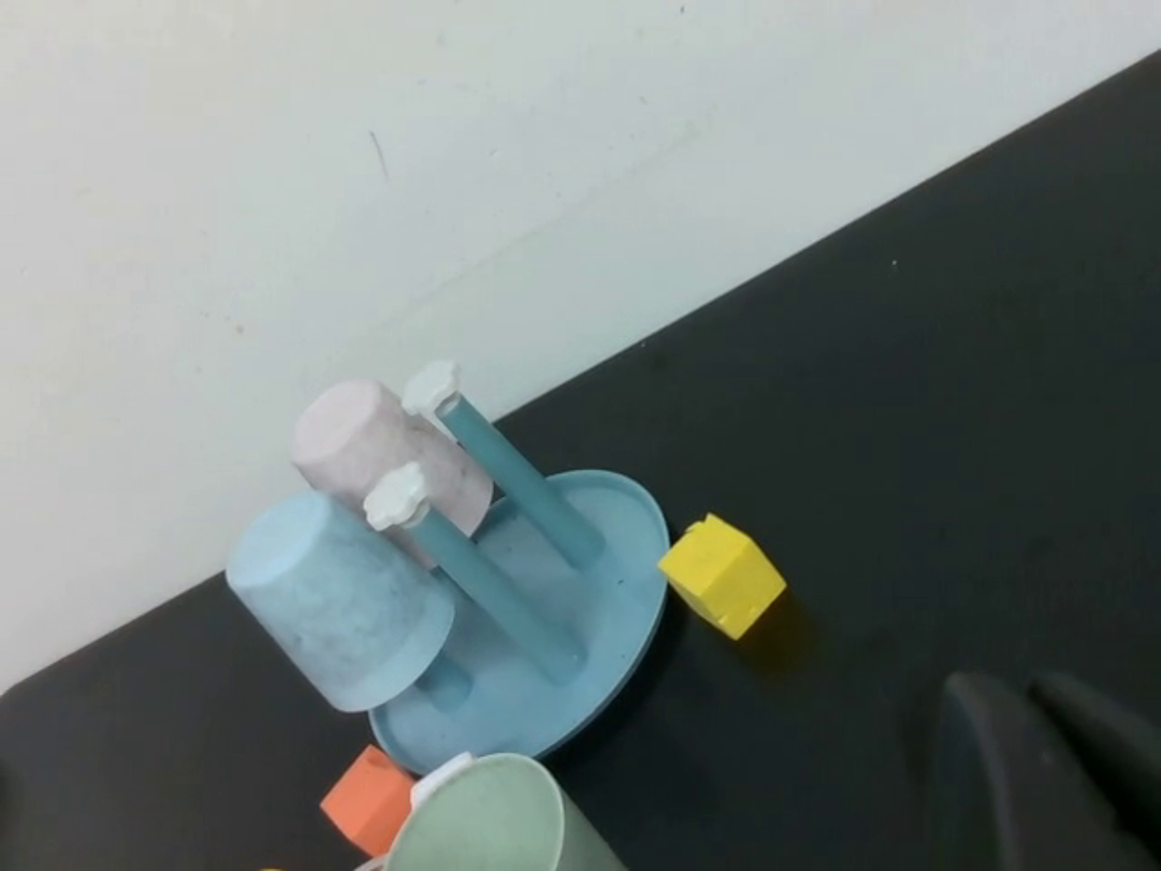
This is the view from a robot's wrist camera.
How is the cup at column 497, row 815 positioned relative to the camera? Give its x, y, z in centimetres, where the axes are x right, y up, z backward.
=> (-2.1, -11.7, -34.8)
